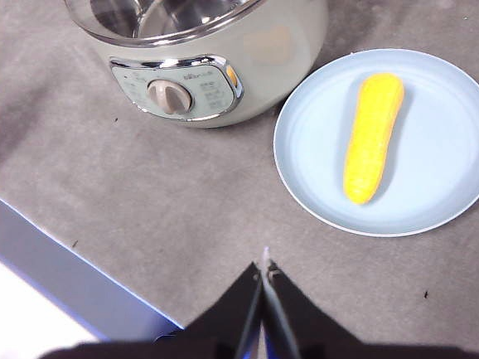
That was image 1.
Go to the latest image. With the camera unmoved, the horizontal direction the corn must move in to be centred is left.
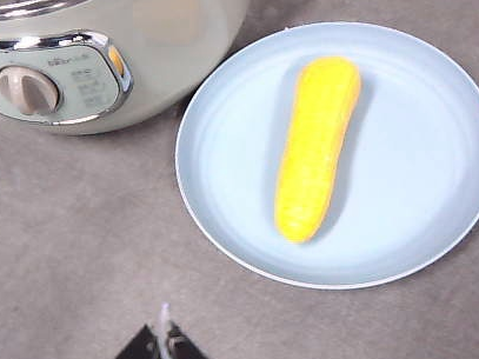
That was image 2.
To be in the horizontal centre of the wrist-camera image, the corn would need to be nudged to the left.
